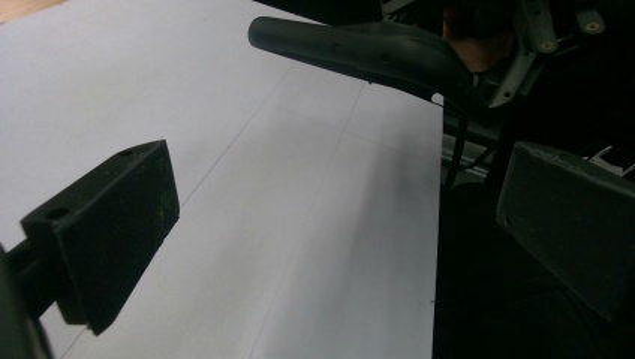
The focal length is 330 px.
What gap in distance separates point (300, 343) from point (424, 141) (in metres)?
0.257

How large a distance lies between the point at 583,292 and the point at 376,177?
9.75 inches

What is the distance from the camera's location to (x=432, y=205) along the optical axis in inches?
11.92

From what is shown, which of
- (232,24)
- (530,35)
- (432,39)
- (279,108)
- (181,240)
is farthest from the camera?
(232,24)

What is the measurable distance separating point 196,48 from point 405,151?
282 millimetres

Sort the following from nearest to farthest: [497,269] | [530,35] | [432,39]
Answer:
[432,39]
[530,35]
[497,269]

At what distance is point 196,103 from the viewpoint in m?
0.332

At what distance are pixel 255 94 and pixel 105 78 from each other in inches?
5.97

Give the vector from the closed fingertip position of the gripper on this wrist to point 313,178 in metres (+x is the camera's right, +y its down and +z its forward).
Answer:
(-0.008, 0.004, 0.187)

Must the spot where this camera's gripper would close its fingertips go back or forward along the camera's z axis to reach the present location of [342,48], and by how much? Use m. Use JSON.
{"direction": "forward", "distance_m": 0.020}

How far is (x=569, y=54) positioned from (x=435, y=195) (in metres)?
0.164

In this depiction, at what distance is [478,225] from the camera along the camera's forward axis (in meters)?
0.292

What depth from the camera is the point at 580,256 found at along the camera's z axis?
68 mm

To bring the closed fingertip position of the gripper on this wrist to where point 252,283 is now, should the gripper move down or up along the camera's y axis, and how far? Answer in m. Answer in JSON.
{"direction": "down", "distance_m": 0.075}

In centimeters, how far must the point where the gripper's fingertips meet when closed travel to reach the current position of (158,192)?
5.3

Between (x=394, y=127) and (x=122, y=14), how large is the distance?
38.1 cm

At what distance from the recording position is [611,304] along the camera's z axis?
0.202 feet

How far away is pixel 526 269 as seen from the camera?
0.245 meters

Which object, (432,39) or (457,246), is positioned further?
(457,246)

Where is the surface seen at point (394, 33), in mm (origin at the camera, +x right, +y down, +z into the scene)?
(28, -54, 119)

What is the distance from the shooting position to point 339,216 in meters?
0.273

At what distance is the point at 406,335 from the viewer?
0.712 feet

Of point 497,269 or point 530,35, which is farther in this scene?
point 497,269

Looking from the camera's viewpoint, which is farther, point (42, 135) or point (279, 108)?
point (279, 108)

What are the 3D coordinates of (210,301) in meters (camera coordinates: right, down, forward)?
(-0.068, 0.078, 0.206)

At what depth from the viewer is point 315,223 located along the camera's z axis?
0.263m

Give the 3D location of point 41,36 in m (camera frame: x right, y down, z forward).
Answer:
(-0.305, -0.158, 0.356)
